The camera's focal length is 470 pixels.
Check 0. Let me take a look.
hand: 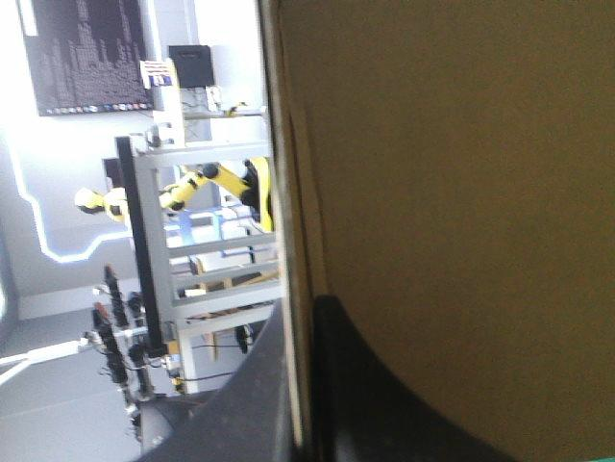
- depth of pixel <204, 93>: 4.0 m
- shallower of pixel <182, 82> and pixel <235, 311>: Pixel <235, 311>
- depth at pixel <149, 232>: 1.7 m
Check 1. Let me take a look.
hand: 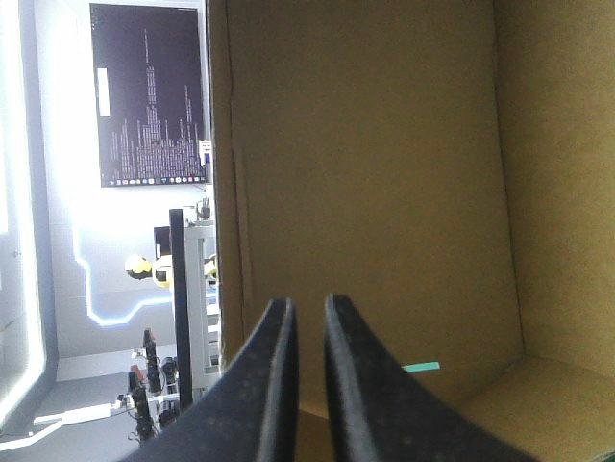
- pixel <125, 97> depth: 4.5 m
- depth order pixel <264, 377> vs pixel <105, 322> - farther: Pixel <105, 322>
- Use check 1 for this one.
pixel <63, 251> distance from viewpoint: 4.4 m
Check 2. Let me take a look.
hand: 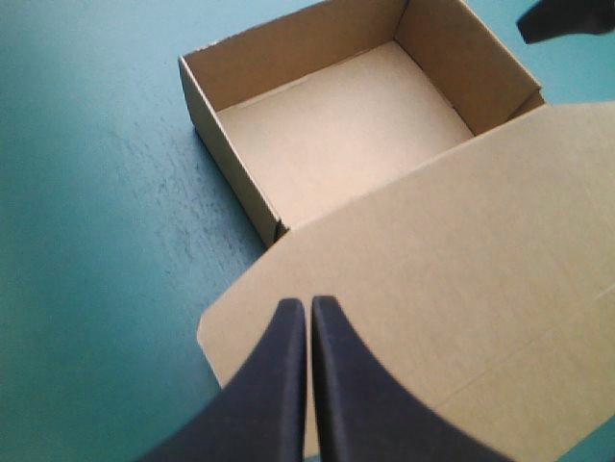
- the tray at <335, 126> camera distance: 0.5 m
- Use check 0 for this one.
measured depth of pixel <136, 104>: 4.3 m
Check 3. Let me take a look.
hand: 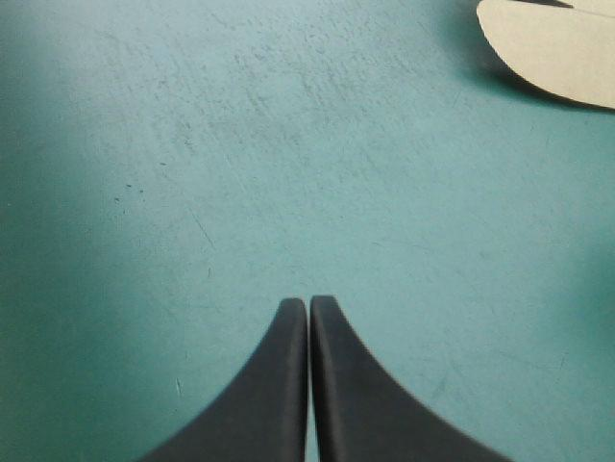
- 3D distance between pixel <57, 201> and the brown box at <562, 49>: 0.4 m
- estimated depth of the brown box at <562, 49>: 0.4 m
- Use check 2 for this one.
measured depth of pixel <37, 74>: 0.5 m
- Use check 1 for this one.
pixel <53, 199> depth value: 4.4 m
